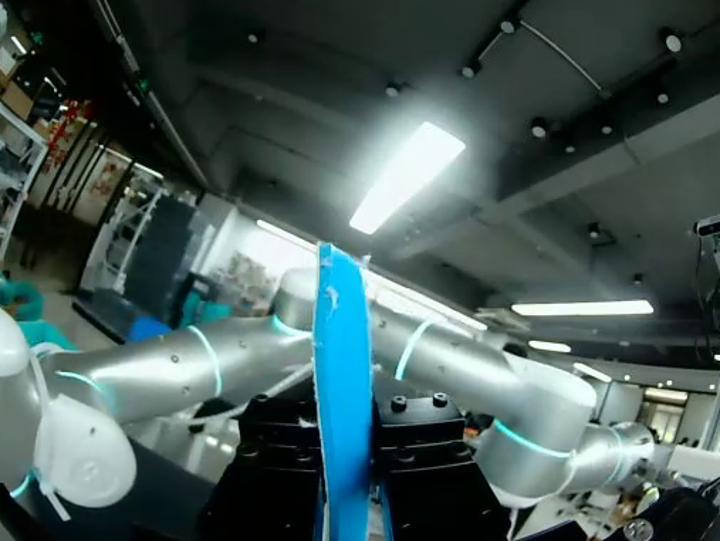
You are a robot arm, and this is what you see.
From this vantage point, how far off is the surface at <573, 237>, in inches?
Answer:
about 104.7 inches
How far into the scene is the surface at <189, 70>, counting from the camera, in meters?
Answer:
about 2.396 meters
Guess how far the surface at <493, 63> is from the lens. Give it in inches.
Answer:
about 56.6 inches
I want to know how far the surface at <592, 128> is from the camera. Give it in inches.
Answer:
about 52.7 inches
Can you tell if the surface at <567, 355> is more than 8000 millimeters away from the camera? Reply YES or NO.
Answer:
NO
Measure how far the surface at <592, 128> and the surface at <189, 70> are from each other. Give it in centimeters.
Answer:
about 380.7 centimeters
